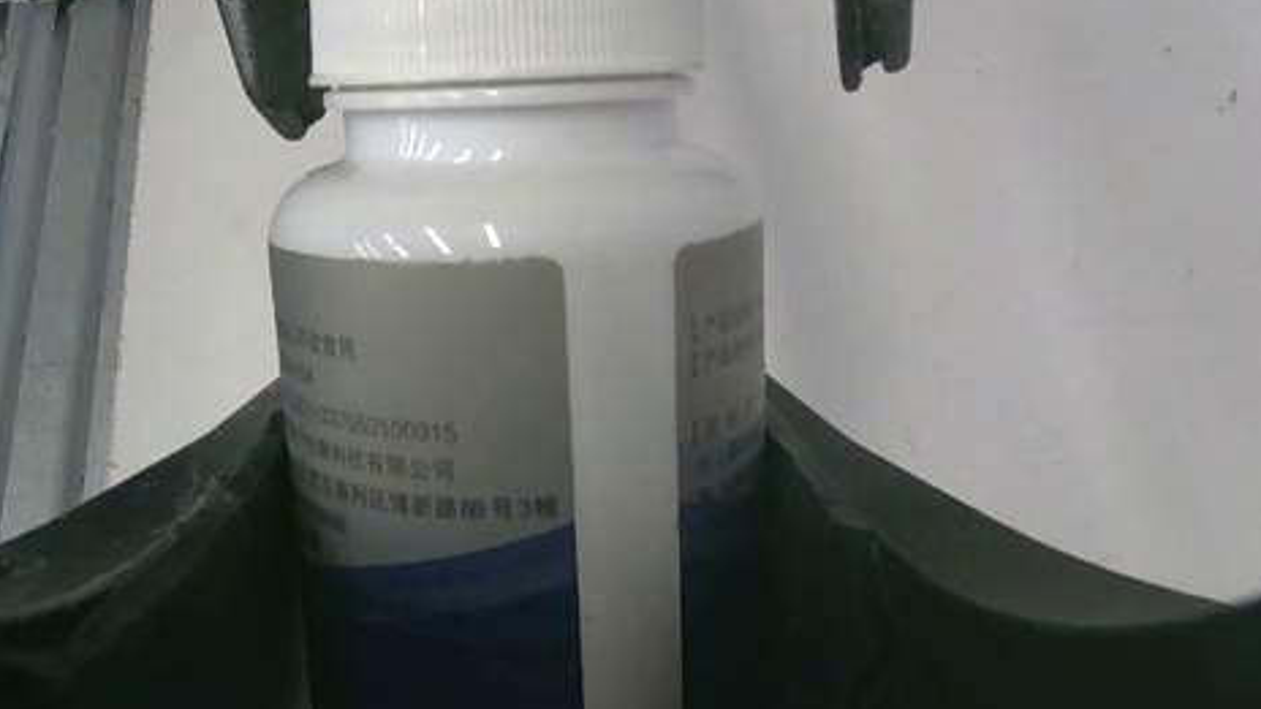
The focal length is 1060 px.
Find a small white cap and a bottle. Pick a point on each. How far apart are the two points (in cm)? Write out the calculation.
Small white cap: pixel (506, 9), depth ≈ 8.6 cm
Bottle: pixel (520, 281), depth ≈ 8.6 cm
Difference in the image plane ≈ 2.2 cm
Depth difference = 8.6 − 8.6 = 0.0 cm
Distance = √(difference in the image plane² + depth difference²) = √(2.2² + 0.0²) = 2.2 cm
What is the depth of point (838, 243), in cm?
36.6
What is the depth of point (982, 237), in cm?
36.0
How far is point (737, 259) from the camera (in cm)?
9.7
